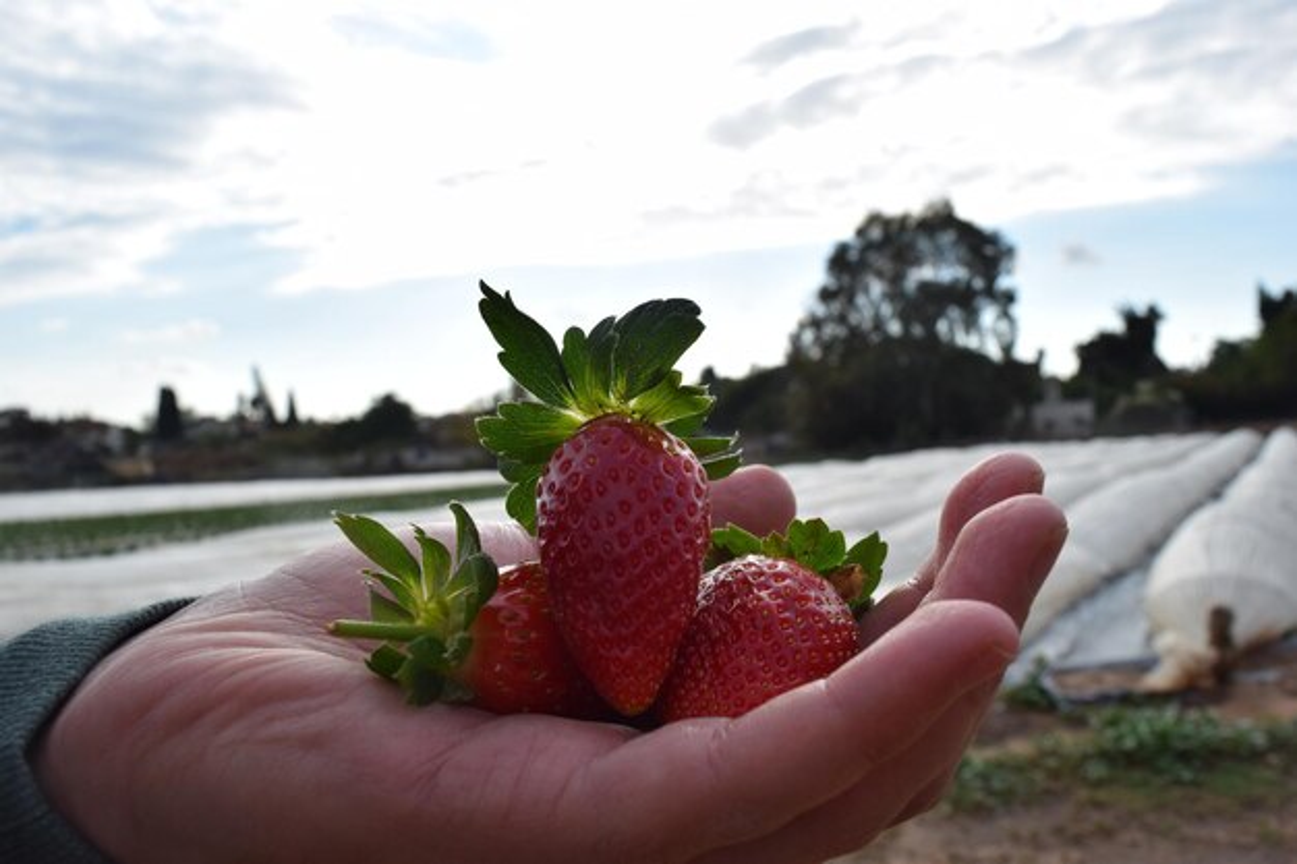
What distance separates the strawberry stem near [378, 630] from the camera? Measure in centimetres. -> About 32.5 cm
How far does the strawberry stem near [378, 630] extend at its longest? Measure in centimetres. -> About 1.6 cm
If I'm looking through this camera, how far away is the strawberry calyx near [593, 388]? Measure in centimetres. -> About 34.0 cm
